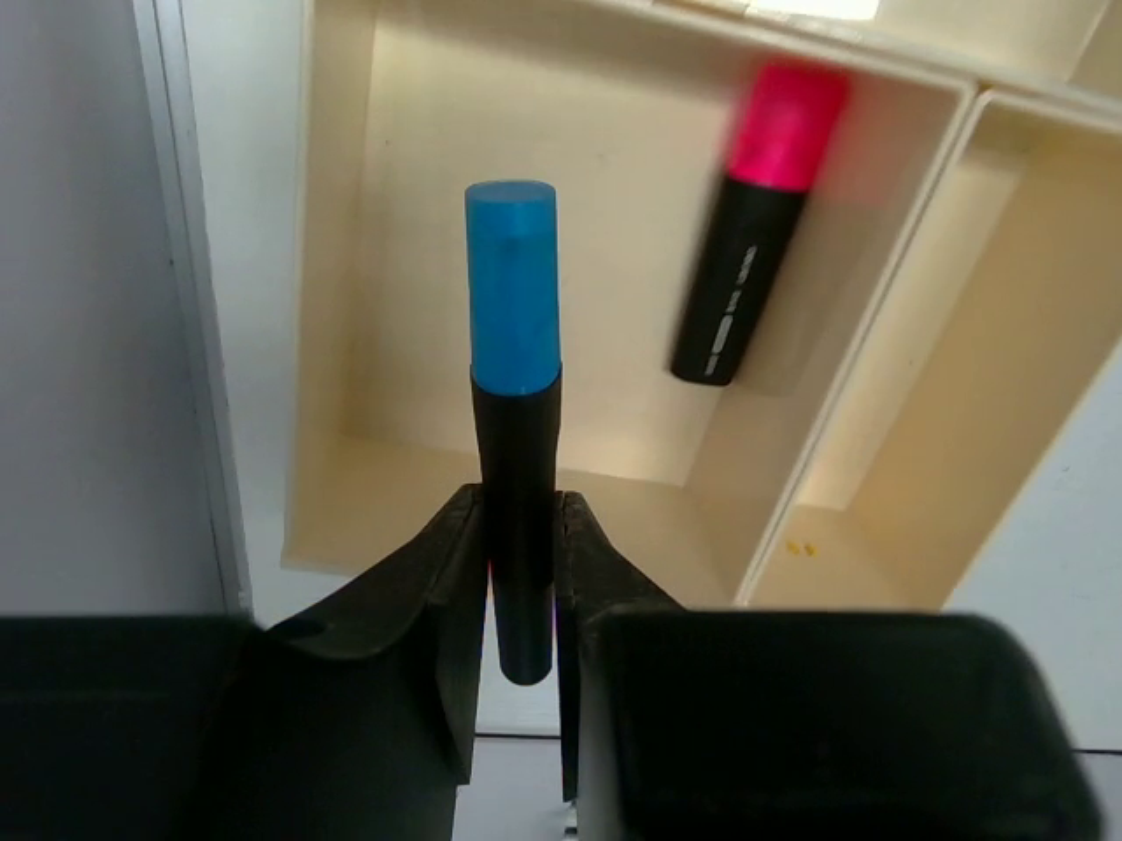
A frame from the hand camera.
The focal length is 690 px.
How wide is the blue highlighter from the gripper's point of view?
0.6 inches

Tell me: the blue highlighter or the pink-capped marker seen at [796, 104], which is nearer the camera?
the blue highlighter

